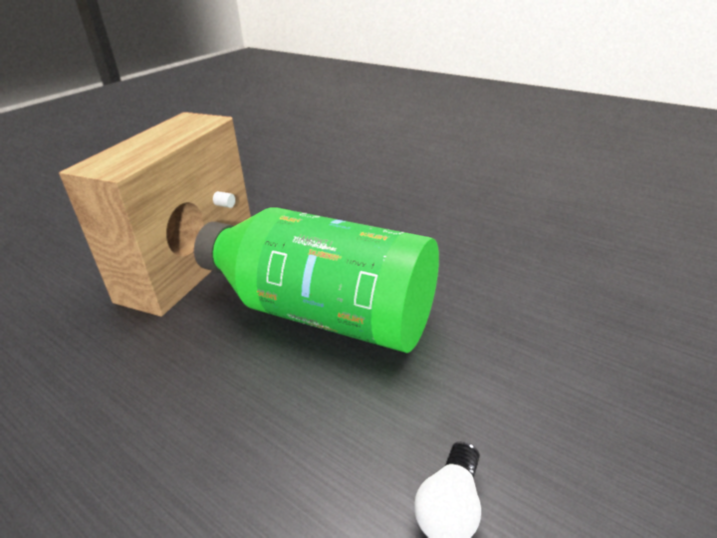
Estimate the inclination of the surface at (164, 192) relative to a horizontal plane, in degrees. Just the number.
90

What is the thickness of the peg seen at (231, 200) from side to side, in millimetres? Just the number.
9

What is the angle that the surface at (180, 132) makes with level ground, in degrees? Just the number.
0

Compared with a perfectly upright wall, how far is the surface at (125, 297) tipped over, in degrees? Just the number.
0

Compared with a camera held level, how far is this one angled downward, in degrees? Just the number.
35

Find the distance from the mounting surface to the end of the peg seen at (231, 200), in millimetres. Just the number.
11

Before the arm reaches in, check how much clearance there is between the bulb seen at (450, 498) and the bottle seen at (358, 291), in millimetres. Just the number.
55

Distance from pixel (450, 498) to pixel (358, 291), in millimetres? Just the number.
101

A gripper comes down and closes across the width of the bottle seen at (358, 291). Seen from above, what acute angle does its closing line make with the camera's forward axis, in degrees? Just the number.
25

